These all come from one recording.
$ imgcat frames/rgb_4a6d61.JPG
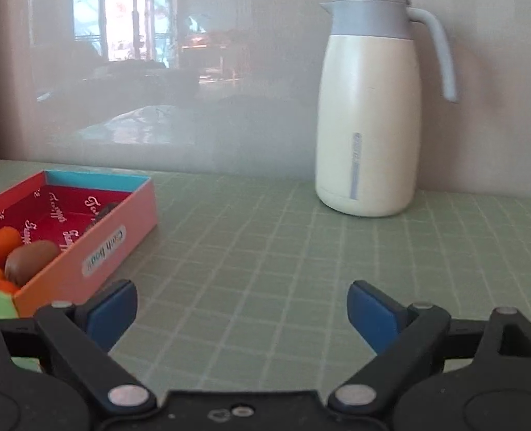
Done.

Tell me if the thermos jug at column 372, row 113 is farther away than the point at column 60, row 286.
yes
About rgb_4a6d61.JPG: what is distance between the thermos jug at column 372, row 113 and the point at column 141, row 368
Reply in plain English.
In the real scene, the thermos jug at column 372, row 113 and the point at column 141, row 368 are separated by 330 mm, point to point.
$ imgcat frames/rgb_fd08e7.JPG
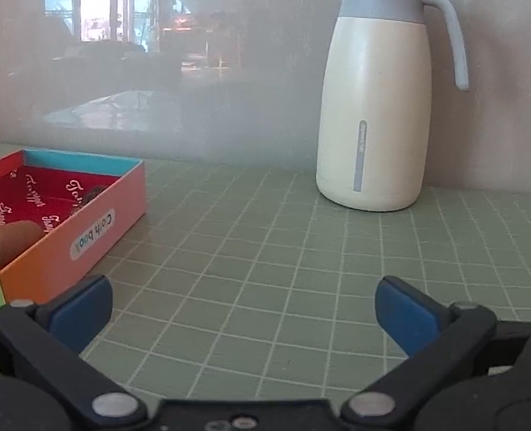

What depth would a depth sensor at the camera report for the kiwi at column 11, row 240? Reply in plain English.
The distance between the lens and the kiwi at column 11, row 240 is 290 mm.
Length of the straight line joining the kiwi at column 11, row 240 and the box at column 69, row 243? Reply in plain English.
The distance from the kiwi at column 11, row 240 to the box at column 69, row 243 is 46 mm.
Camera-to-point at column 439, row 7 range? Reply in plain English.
In camera coordinates, the point at column 439, row 7 has a depth of 394 mm.
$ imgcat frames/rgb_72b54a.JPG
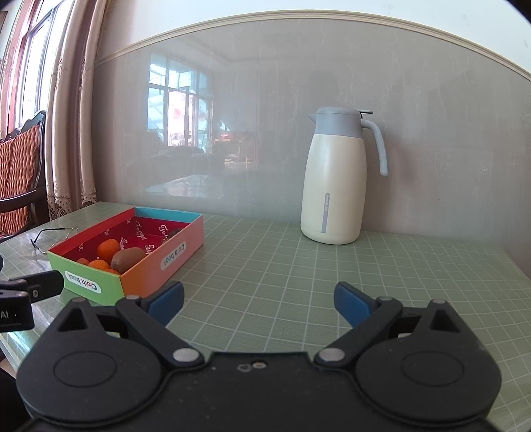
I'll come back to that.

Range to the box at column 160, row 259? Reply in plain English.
The distance from the camera to the box at column 160, row 259 comes out to 303 mm.
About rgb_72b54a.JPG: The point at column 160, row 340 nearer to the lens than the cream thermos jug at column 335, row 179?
yes
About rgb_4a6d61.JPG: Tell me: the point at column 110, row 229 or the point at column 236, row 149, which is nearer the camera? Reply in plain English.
Of the point at column 110, row 229 and the point at column 236, row 149, the lower depth value goes to the point at column 110, row 229.
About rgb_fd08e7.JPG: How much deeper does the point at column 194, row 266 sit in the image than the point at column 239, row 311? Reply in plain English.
From the viewpoint, the point at column 194, row 266 is farther than the point at column 239, row 311 by approximately 54 mm.
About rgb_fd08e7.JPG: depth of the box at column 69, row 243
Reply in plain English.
In camera coordinates, the box at column 69, row 243 has a depth of 303 mm.
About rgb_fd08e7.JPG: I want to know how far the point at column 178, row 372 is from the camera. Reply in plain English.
The camera depth at the point at column 178, row 372 is 245 mm.
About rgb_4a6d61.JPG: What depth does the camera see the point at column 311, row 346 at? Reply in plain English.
The range from the camera to the point at column 311, row 346 is 262 mm.
